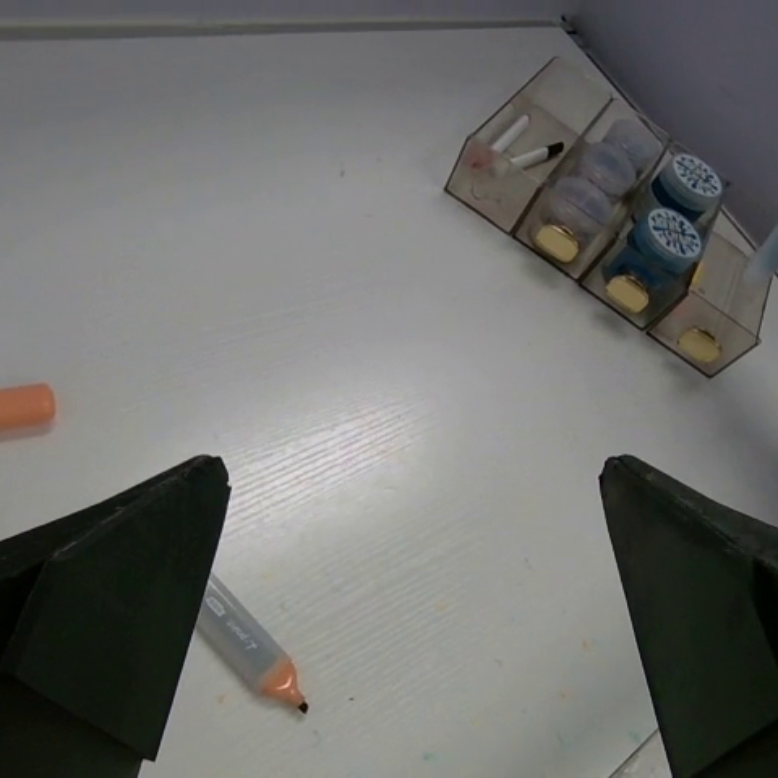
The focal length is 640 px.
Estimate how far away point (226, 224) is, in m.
0.491
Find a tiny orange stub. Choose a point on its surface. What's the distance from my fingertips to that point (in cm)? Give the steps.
Where the fingertips would meet: at (412, 467), depth ≈ 14.9 cm
Tiny orange stub: at (17, 406), depth ≈ 35.4 cm
Ahead = object depth - fingertip depth = 35.4 - 14.9 = 20.5 cm
Right of the fingertips ≈ -23.1 cm
Down from the fingertips ≈ -1.2 cm
Total distance = sqrt(ahead^2 + right^2 + down^2) = sqrt(20.5^2 + (-23.1)^2 + (-1.2)^2) = 30.9 cm
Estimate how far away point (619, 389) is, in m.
0.557
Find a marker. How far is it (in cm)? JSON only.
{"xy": [229, 628], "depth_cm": 34.8}
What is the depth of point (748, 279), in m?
0.536
